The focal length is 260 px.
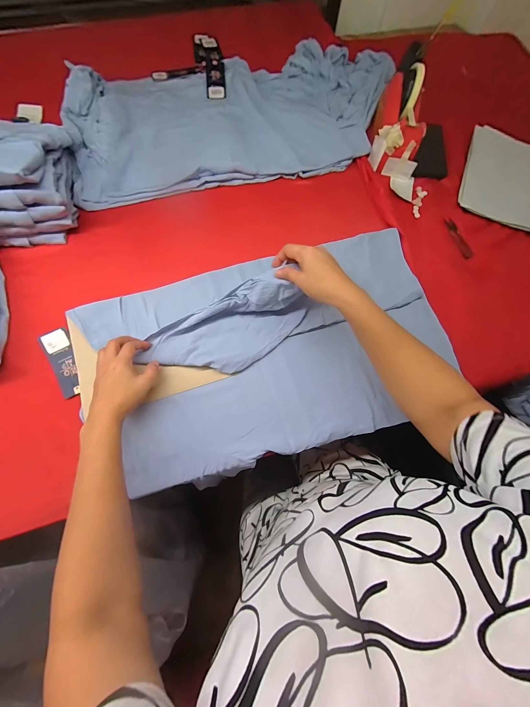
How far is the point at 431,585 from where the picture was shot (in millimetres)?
172

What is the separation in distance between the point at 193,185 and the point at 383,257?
1.367ft

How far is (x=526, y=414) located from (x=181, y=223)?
2.729ft

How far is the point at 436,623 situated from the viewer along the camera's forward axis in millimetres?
154

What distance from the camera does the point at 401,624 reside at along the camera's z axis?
0.527ft

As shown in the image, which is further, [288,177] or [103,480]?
[288,177]

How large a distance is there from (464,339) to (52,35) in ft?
4.819

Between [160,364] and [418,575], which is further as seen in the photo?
[160,364]

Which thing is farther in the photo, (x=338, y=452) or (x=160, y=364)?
(x=338, y=452)

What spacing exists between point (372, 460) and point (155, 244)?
0.625 meters

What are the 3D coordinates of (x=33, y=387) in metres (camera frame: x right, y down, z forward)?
(-0.403, 0.059, 0.451)

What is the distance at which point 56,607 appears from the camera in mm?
236

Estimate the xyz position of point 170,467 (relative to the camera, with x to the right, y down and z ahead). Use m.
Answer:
(-0.146, 0.176, 0.401)

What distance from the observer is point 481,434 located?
25.7cm

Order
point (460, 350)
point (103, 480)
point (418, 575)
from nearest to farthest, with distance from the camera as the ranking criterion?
1. point (418, 575)
2. point (103, 480)
3. point (460, 350)

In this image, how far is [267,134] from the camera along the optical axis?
59.1 cm

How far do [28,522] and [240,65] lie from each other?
1043 millimetres

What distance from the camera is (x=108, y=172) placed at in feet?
1.737

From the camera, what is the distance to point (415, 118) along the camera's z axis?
541mm

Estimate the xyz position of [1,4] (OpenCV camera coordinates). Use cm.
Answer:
(-85.6, -113.4, 84.2)

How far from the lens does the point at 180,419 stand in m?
0.422

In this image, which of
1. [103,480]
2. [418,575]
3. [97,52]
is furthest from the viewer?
[97,52]

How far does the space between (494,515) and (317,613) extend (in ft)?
0.481
